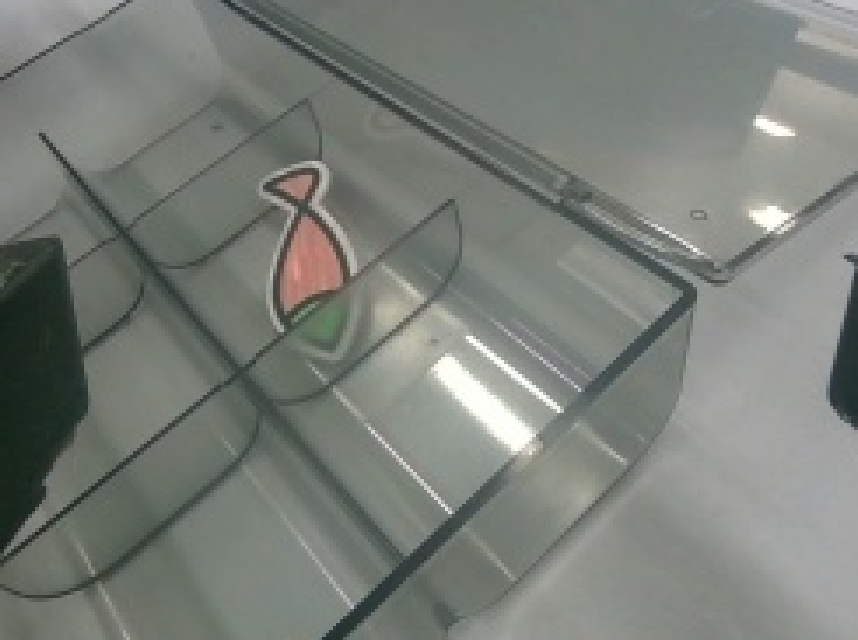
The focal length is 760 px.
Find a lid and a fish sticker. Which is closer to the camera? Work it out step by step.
Lid: at (674, 92), depth ≈ 21.1 cm
Fish sticker: at (313, 271), depth ≈ 18.9 cm
Compare the depths: 18.9 < 21.1
Answer: fish sticker
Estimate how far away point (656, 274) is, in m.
0.12
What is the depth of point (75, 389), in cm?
7.8
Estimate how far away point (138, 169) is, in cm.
24.3
